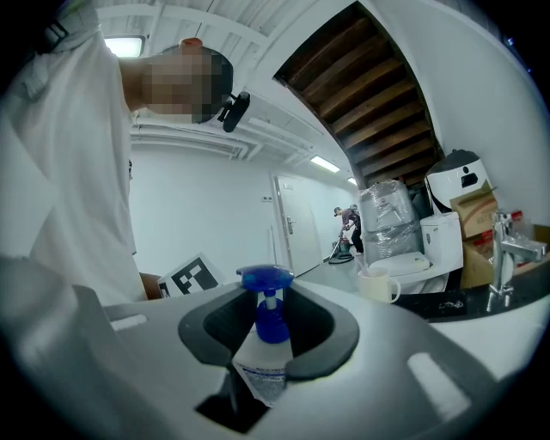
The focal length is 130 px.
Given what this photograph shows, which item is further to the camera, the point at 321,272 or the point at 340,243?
the point at 340,243

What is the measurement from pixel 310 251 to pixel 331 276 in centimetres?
73.2

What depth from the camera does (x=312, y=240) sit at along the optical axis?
8.709 ft

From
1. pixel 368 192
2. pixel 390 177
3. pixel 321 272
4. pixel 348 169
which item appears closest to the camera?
pixel 368 192

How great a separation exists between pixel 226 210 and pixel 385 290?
1886 millimetres

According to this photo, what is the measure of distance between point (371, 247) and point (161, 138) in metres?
3.016

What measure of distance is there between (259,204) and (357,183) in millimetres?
1711

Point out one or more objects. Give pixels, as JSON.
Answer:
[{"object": "blue pump", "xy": [268, 302]}]

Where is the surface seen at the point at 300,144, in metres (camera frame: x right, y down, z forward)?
(0.532, -1.344, 2.246)

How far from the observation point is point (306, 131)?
6.861ft

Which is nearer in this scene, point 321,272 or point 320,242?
point 321,272

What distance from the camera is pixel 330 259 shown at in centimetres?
278.2

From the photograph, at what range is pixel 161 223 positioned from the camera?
1331 millimetres

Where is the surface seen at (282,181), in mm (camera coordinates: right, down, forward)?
(205, -692, 2563)

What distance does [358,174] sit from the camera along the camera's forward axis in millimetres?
1766

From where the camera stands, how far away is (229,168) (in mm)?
2028

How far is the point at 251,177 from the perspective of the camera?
7.301 ft

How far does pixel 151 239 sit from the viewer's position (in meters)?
1.226
